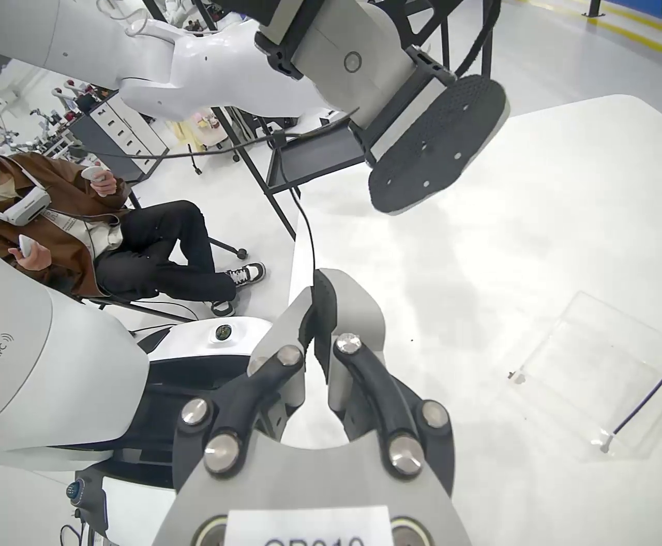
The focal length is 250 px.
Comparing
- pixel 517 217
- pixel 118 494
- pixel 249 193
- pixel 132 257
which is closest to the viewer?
pixel 517 217

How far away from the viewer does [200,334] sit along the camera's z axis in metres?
0.638

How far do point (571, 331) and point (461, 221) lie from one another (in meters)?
0.172

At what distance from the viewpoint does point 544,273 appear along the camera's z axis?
254 millimetres

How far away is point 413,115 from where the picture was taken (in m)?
0.122

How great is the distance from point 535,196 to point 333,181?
1.040ft

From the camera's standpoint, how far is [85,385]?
298 mm

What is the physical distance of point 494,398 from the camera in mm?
211

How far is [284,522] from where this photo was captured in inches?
1.82

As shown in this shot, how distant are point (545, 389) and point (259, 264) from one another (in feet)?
3.246

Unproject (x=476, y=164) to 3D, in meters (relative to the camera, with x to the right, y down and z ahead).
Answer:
(0.234, -0.148, 0.375)

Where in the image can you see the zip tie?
(310,242)

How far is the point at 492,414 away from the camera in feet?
0.671

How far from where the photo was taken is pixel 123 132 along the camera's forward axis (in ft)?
6.714

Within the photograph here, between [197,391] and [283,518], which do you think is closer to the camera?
[283,518]

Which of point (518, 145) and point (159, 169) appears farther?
point (159, 169)

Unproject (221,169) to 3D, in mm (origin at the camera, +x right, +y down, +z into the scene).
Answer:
(-773, -690, 1884)

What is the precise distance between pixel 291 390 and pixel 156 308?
108.6 cm
